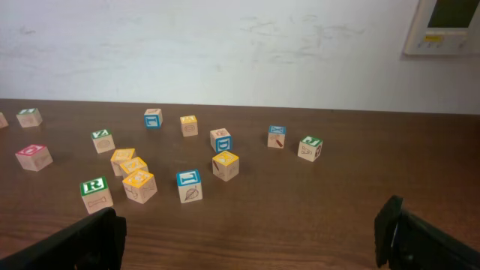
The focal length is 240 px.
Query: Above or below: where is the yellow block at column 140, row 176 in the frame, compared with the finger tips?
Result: above
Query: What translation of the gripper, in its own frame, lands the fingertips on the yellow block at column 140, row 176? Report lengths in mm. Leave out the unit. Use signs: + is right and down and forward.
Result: [-136, 122, 209]
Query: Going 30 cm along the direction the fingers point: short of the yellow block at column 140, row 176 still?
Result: no
